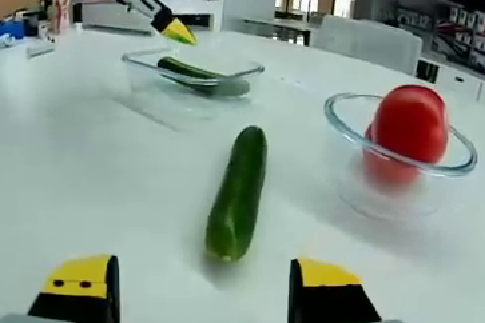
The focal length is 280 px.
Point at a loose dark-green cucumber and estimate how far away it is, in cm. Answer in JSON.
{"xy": [238, 192], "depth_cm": 18.7}
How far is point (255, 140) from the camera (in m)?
0.254
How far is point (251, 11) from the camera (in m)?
3.071
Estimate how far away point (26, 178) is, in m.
0.220
